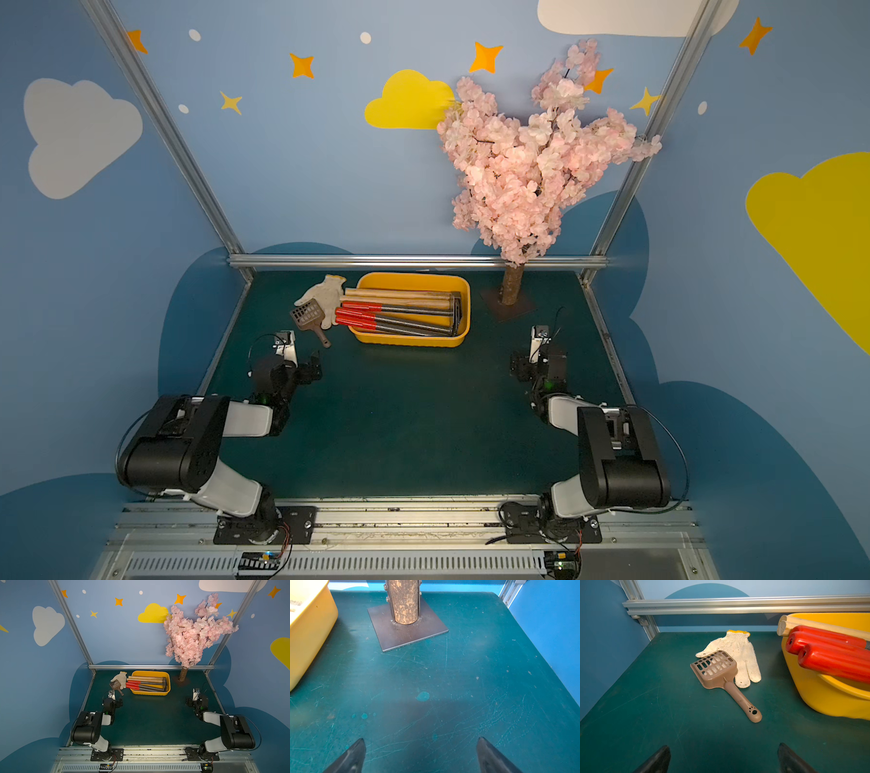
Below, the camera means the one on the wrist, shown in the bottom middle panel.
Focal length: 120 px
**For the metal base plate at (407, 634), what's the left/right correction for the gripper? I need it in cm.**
About 2.8 centimeters to the left, I think.

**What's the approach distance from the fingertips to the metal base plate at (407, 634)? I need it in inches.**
8.2 inches along the approach axis.

